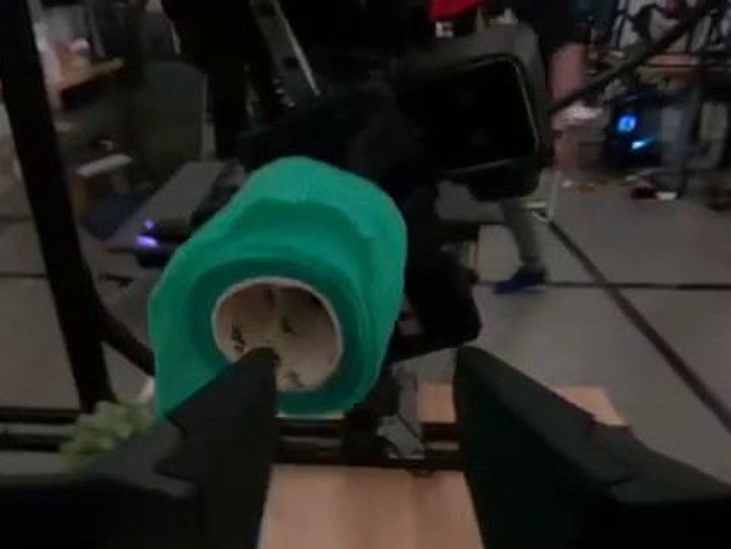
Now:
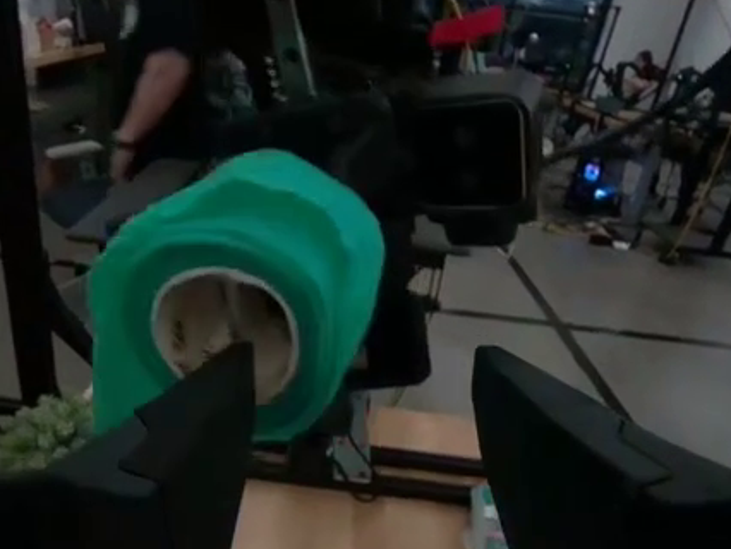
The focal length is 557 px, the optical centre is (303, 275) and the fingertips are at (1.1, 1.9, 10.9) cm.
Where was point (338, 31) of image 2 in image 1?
[330, 24]
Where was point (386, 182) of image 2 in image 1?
[399, 158]
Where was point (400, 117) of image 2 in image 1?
[403, 97]
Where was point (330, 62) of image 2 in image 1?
[329, 55]
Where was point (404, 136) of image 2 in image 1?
[410, 111]
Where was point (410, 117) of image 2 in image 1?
[413, 92]
